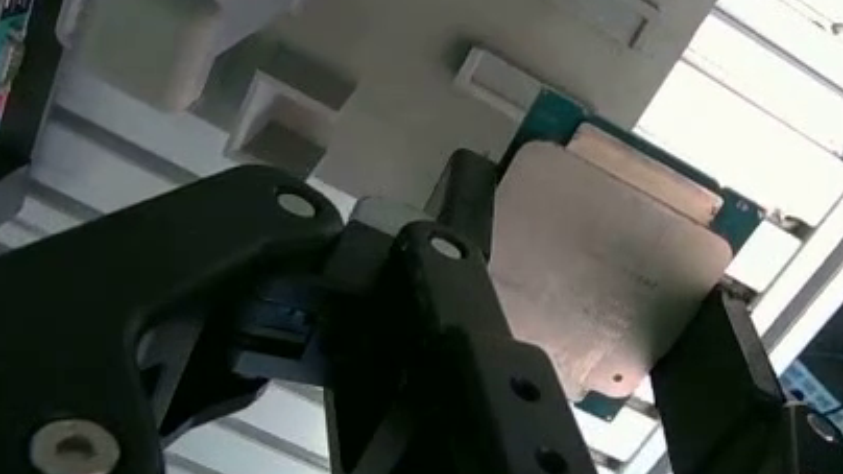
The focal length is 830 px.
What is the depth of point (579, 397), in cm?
15.5
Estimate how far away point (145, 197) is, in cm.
37.1
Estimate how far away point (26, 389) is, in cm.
6.4
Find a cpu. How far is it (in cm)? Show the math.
Location: (610, 264)
Opposite edges: (497, 184), (685, 326)
Apparent size = sqrt((685 - 497)^2 + (326 - 184)^2) = 236 px
True size: about 4.3 cm
Distance from the camera = focal length * true size / apparent size = 830 * 4.3 / 236 = 15.1 cm
